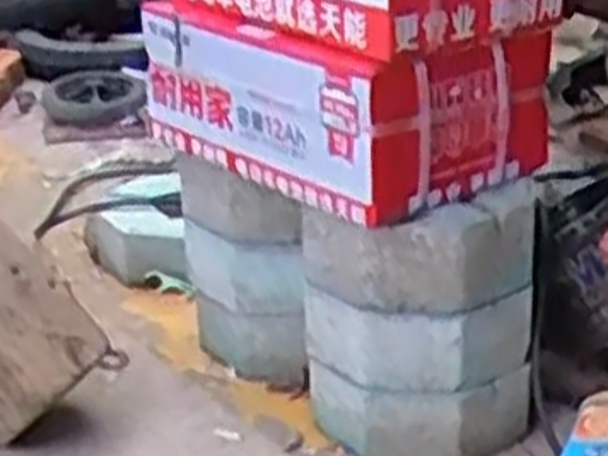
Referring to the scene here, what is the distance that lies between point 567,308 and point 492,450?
0.153m

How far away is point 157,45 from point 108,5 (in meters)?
1.152

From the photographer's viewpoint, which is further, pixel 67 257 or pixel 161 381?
pixel 67 257

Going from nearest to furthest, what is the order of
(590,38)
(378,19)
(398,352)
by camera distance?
(378,19) → (398,352) → (590,38)

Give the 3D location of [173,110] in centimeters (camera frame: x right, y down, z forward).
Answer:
(-11.9, -10.8, 113.1)

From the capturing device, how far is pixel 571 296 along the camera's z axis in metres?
1.095

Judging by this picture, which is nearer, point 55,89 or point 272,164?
point 272,164

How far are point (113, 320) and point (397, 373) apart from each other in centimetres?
40.4

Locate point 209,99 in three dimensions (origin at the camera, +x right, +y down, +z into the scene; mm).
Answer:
(-83, -113, 1082)

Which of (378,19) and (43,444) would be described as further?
(43,444)

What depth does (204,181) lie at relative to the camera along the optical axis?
46.65 inches

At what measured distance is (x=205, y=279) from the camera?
48.43 inches

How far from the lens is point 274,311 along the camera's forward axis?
3.879 feet

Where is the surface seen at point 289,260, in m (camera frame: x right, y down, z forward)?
(-0.014, 0.031, 1.161)

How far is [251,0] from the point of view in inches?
41.62

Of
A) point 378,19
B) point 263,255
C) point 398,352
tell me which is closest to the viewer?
point 378,19

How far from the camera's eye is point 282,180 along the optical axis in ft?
3.342

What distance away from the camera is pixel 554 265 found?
1085mm

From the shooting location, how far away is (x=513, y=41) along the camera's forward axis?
98.6 cm

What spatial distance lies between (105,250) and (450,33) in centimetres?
62.6

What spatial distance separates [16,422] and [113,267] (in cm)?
38.3

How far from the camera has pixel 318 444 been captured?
1093 mm

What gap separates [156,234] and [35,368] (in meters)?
0.372
